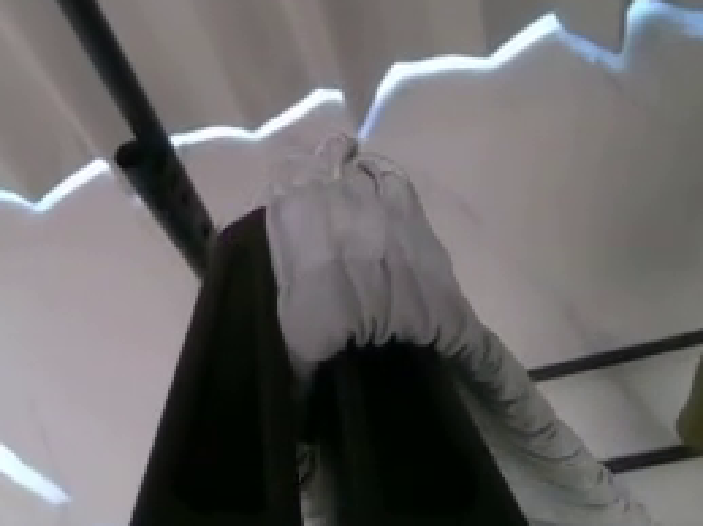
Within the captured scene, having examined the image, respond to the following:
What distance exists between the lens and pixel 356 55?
144.6 cm

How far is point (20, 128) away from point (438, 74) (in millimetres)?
720

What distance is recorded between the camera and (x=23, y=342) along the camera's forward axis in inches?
56.51

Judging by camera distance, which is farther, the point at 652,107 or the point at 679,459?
the point at 652,107

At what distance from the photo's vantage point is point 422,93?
1.539 metres

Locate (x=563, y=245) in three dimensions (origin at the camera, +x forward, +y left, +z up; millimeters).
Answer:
(1367, -304, 26)

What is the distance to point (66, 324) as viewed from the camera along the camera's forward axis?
143.9 cm

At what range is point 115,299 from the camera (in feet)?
4.746

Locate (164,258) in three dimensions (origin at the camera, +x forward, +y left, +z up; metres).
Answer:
(1.468, 0.321, 0.006)

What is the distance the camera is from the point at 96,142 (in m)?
1.430

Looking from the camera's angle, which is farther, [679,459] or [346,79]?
[346,79]

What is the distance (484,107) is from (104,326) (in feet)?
2.385

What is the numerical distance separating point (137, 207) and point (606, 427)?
0.829 metres

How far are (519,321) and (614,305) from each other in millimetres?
130

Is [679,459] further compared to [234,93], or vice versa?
[234,93]

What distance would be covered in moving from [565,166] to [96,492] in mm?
877

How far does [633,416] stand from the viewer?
122.9cm

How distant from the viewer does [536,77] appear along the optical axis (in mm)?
1513

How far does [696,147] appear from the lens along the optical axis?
1404mm

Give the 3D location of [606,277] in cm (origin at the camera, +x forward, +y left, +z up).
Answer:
(133.0, -35.5, -2.2)

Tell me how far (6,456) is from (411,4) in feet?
3.184
